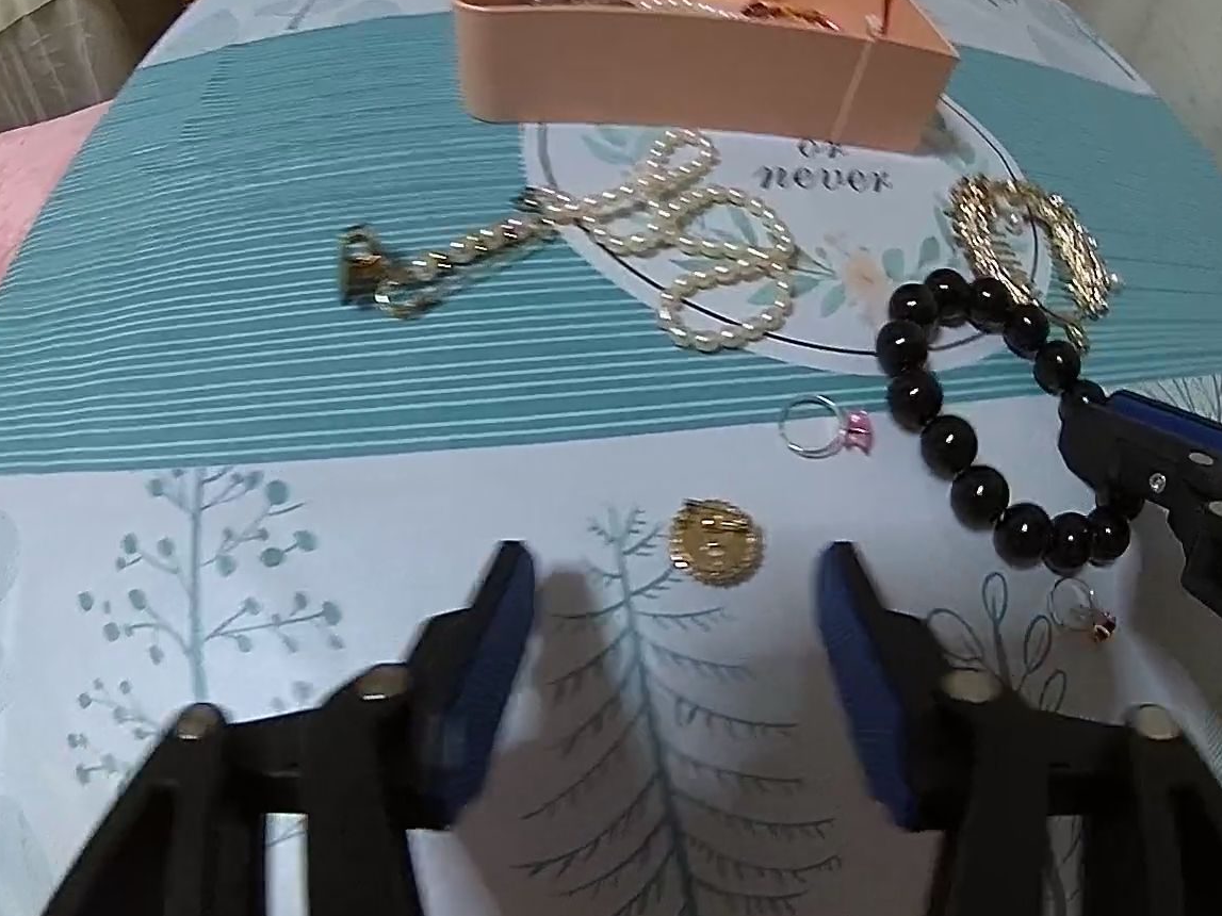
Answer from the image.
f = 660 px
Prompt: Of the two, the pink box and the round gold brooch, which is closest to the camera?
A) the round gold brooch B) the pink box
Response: A

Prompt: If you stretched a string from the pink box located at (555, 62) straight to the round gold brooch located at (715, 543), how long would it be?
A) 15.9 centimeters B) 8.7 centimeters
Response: A

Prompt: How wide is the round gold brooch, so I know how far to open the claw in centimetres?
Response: 2.1 centimeters

